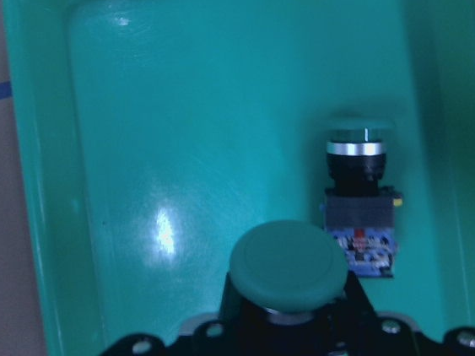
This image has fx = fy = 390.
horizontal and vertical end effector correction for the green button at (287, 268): left 0.3 centimetres and up 2.2 centimetres
